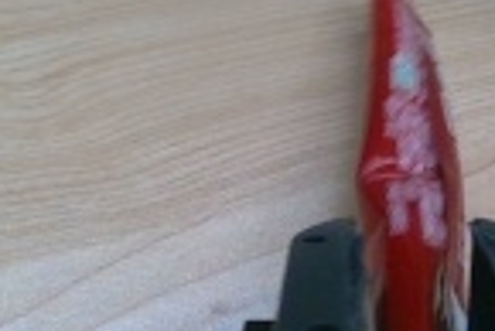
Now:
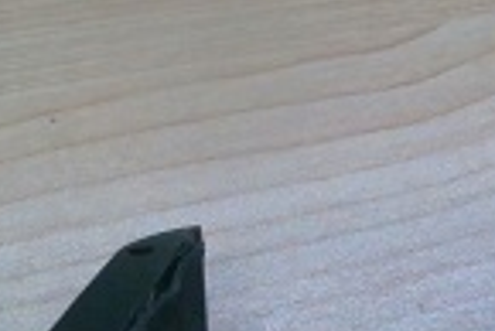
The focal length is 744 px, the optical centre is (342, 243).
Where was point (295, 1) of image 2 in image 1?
out of view
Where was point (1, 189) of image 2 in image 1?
out of view
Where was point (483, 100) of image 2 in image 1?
out of view
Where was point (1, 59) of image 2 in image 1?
out of view
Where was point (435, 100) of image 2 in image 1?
out of view
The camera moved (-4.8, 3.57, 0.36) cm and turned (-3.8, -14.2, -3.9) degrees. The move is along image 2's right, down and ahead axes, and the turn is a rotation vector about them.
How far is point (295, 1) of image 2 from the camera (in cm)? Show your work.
Match in image 1: out of view, so can't triangulate
Depth ≈ 14.9 cm
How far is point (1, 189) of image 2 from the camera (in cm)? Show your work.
Match in image 1: out of view, so can't triangulate
Depth ≈ 12.6 cm
